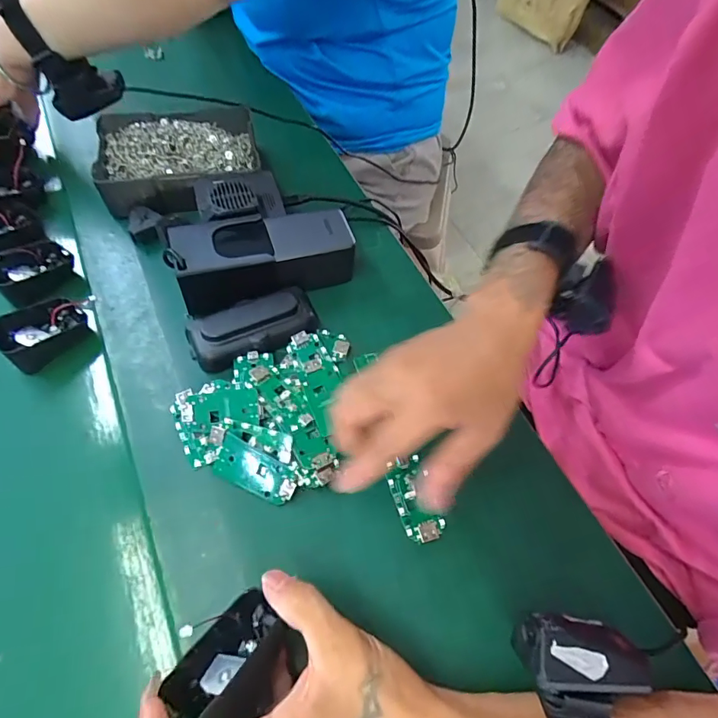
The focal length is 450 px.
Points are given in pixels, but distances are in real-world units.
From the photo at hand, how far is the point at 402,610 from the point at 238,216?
341 mm

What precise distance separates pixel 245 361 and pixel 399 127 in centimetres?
47.0

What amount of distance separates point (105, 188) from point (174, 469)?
28.8 cm

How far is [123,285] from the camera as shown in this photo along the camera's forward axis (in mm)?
428

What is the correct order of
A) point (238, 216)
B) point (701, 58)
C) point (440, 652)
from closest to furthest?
point (701, 58) → point (440, 652) → point (238, 216)

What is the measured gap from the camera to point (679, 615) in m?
0.421

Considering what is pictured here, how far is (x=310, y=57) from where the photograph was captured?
0.593 meters

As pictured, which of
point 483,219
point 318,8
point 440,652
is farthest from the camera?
point 483,219

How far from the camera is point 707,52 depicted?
229 mm

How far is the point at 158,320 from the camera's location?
0.406 metres

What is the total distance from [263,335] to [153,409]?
105mm

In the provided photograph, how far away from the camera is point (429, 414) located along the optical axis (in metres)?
0.265

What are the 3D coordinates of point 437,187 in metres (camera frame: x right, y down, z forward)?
(0.134, -0.292, 0.775)

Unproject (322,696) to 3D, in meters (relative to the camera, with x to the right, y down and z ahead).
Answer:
(-0.017, 0.161, 0.217)

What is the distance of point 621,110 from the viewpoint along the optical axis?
31.1 cm

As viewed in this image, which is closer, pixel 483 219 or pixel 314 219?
pixel 314 219

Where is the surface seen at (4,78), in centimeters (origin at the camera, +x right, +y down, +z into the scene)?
(-33.2, -26.3, 42.7)

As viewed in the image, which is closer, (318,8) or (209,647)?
(209,647)

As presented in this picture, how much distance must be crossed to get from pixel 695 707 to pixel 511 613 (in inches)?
4.00

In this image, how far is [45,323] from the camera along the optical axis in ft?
1.317

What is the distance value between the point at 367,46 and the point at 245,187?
0.320 m

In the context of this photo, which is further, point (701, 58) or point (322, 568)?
point (322, 568)

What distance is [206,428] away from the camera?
350 mm
